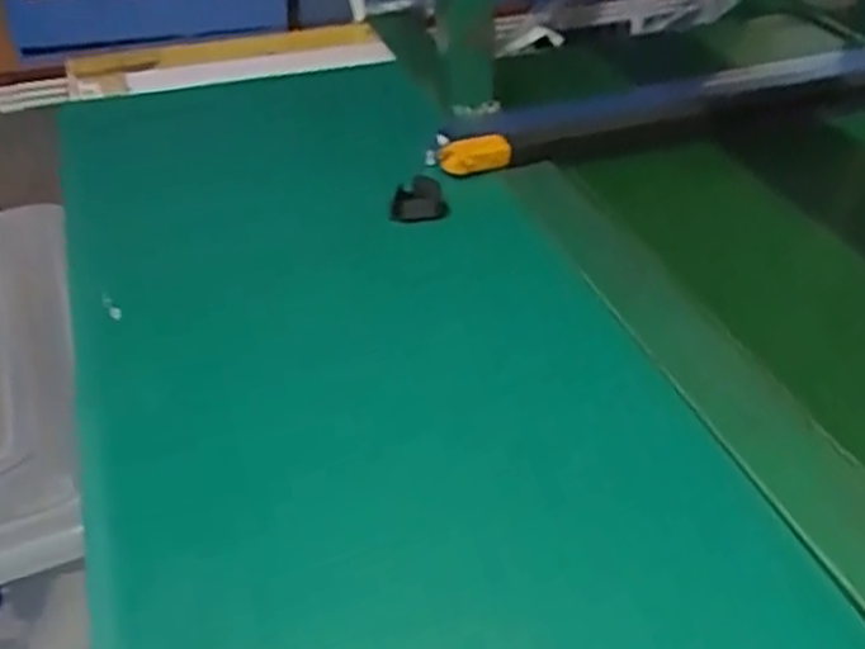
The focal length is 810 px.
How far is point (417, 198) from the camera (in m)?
0.551
